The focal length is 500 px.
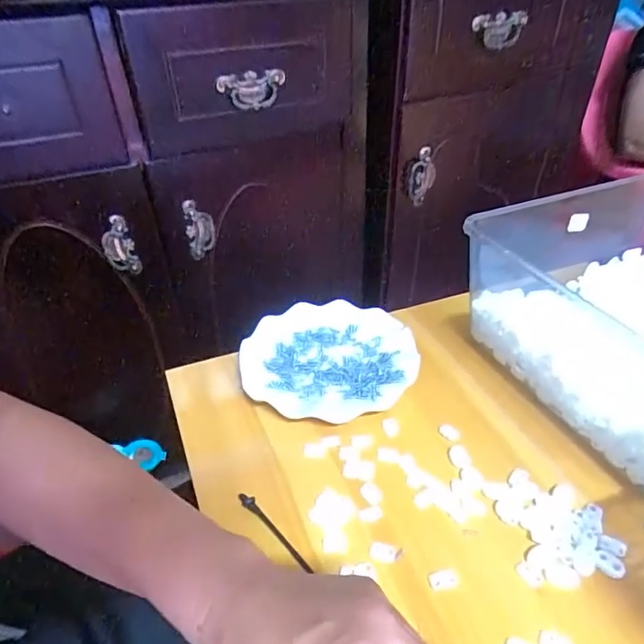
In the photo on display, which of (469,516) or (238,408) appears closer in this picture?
(469,516)

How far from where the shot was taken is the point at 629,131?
106.7 cm

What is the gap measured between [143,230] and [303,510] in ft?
1.59

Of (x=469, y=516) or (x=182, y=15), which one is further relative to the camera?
(x=182, y=15)

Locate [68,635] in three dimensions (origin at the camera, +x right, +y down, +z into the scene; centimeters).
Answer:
(-19.9, 24.6, 37.2)

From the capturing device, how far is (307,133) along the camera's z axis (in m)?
0.71

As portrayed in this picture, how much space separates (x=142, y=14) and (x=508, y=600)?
0.66 m

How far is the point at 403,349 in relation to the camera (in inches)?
20.97

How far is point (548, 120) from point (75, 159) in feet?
2.55

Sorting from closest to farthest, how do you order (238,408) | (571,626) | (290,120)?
(571,626), (238,408), (290,120)

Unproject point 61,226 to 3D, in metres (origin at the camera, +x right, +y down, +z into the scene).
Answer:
(-0.335, -0.121, 0.655)

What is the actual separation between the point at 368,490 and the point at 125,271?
19.35 inches

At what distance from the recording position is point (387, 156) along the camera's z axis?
0.83m

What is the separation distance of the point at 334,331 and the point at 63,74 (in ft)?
1.37

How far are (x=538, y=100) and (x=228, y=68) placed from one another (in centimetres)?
53.4

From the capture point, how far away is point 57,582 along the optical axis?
1.372ft

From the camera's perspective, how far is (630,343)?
55.3cm

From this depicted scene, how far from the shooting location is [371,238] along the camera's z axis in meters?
0.83

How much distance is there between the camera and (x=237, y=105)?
66.0 centimetres

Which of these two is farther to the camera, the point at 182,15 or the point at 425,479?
the point at 182,15

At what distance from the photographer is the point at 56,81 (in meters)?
0.58

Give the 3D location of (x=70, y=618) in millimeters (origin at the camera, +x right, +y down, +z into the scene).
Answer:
(-205, 242, 389)

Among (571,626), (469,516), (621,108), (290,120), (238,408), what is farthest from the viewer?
(621,108)
